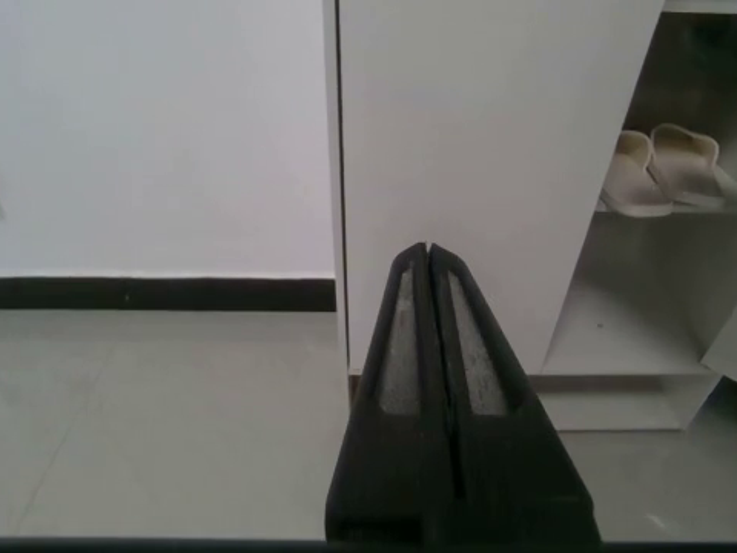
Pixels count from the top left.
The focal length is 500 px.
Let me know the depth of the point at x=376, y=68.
37.6 cm
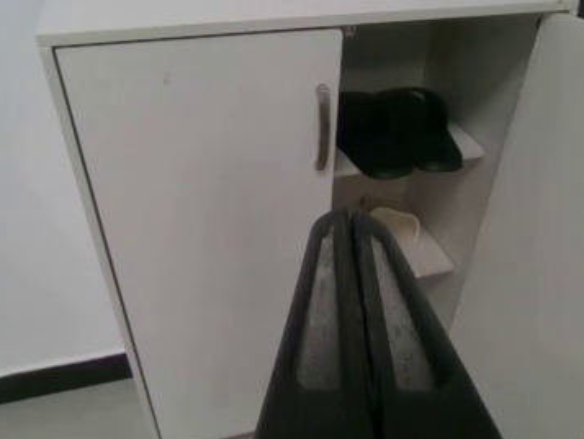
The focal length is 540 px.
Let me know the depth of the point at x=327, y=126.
50.1 cm
